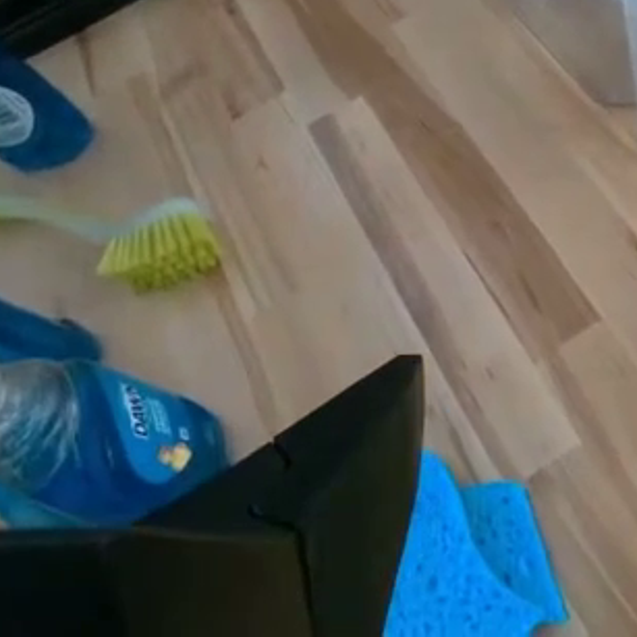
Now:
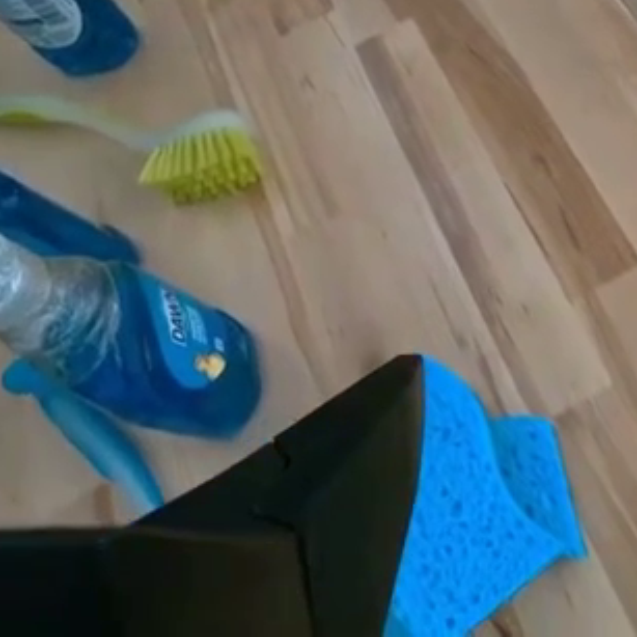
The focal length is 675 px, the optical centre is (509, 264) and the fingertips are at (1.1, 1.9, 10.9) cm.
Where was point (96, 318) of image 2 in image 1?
[54, 421]
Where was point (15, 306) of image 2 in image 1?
out of view
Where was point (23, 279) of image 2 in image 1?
out of view
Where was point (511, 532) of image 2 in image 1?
[489, 603]
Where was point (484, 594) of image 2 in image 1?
out of view
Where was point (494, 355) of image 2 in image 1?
[463, 422]
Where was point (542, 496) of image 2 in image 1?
[519, 562]
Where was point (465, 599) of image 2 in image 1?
out of view
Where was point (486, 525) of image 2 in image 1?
[463, 599]
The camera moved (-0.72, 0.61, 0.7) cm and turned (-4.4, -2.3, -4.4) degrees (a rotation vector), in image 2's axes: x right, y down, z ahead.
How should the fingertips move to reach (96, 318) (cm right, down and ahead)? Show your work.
Same point in image 1: (54, 421)
Lens distortion: small, but there's too little parallax to triangulate reliably
Estimated depth ≈ 26.0 cm
Right of the camera ≈ -16.1 cm
Down from the camera ≈ 2.1 cm
From the fingertips = (right, down, depth) − fingertips = (-16.1, 2.1, 26.0) − (1.1, 1.9, 10.9) = (-17.2, 0.2, 15.1) cm
Would the fingertips close on that exact spot? no
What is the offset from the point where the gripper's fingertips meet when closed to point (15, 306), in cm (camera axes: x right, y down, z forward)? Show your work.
Same point in image 1: out of view, so can't triangulate
Estimated depth ≈ 23.4 cm
Right of the camera ≈ -17.4 cm
Down from the camera ≈ 1.5 cm
From the fingertips = (right, down, depth) − fingertips = (-17.4, 1.5, 23.4) − (1.1, 1.9, 10.9) = (-18.5, -0.4, 12.5) cm
Would the fingertips close on that exact spot? no
